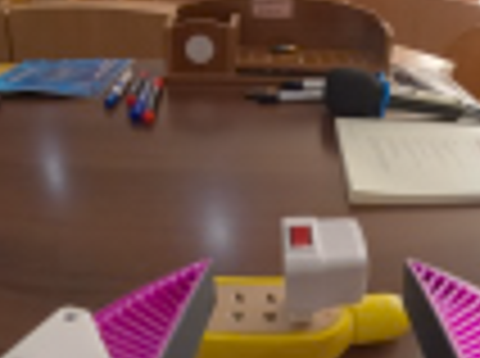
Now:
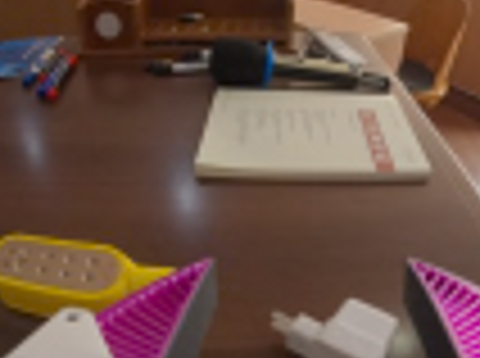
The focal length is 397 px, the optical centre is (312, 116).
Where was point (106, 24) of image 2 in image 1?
[197, 48]
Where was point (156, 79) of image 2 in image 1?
[259, 106]
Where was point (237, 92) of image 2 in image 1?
[357, 122]
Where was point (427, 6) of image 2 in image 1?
[462, 44]
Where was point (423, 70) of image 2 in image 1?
hidden
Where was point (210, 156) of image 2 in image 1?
[363, 183]
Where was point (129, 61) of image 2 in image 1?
[222, 87]
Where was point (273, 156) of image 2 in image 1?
[420, 182]
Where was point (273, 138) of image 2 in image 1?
[413, 165]
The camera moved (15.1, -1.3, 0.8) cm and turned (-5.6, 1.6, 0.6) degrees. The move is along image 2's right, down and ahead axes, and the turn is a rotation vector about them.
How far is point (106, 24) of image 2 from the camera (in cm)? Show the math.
Same point in image 1: (197, 48)
Lens distortion: too large to triangulate
Depth ≈ 62.8 cm
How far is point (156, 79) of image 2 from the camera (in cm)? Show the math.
Same point in image 1: (259, 106)
Lens distortion: too large to triangulate
Depth ≈ 59.1 cm
